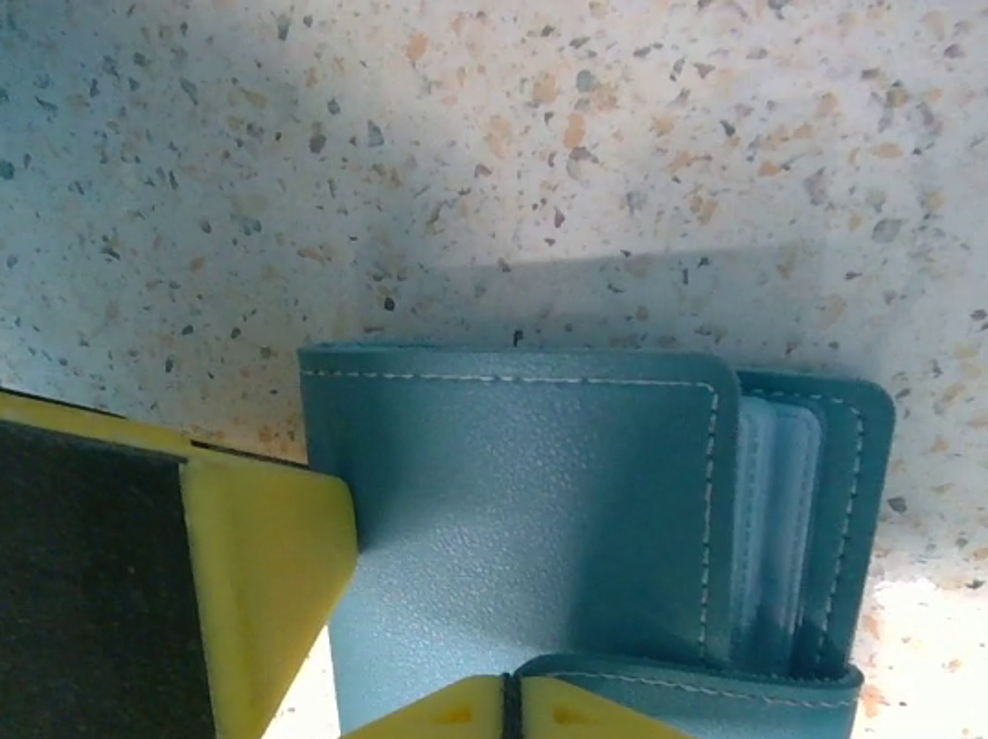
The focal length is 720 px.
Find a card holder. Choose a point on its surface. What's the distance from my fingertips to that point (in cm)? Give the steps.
Where the fingertips would meet: at (515, 716), depth ≈ 9.3 cm
Card holder: at (643, 524), depth ≈ 10.2 cm
Ahead = object depth - fingertip depth = 10.2 - 9.3 = 0.9 cm
Right of the fingertips ≈ 1.8 cm
Down from the fingertips ≈ -2.4 cm
Total distance = sqrt(ahead^2 + right^2 + down^2) = sqrt(0.9^2 + 1.8^2 + (-2.4)^2) = 3.1 cm
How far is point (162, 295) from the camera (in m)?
0.128
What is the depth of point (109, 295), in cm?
13.1
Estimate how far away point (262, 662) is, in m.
0.082
